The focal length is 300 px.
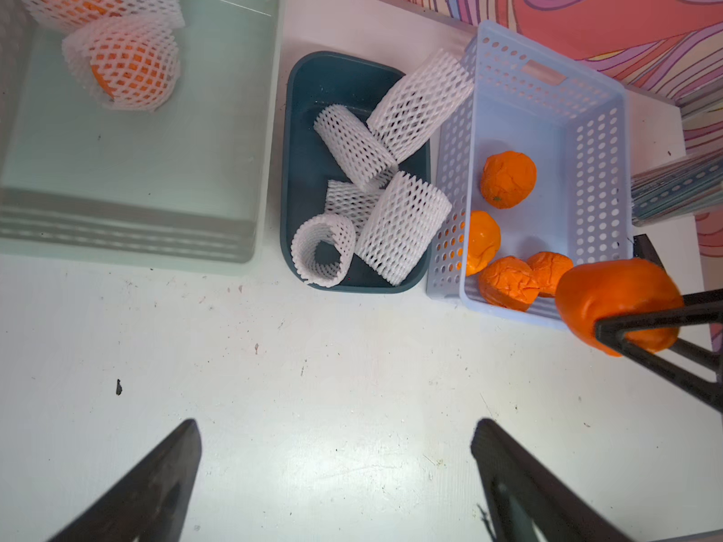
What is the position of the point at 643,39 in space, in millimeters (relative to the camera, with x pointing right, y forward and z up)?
(474, 550, 369)

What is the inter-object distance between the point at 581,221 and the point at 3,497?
2.381 ft

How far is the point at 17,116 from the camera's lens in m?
0.266

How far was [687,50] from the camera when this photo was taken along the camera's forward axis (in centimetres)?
56.9

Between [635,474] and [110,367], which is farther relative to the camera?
[635,474]

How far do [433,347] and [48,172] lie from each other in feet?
1.488

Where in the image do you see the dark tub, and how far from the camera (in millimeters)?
(315, 79), 342 millimeters

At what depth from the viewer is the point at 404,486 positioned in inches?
14.15

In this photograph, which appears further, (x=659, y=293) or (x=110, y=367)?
(x=110, y=367)

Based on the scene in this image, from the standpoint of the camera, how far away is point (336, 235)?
0.261 metres

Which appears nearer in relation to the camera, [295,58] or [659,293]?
[659,293]

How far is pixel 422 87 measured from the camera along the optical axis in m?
0.306

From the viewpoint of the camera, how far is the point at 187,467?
0.277 feet

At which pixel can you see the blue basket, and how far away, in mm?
(596, 141), 488 mm

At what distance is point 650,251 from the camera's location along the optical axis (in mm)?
527

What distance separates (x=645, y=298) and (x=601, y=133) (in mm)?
360

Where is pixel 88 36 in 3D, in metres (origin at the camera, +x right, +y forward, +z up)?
(-0.235, 0.238, 0.189)

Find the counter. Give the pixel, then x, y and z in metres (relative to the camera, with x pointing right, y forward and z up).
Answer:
(277, 375), at (-0.093, 0.325, -0.106)

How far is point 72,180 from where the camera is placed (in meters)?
0.278

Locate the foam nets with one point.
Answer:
[401, 224]

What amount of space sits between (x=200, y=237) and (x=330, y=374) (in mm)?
201
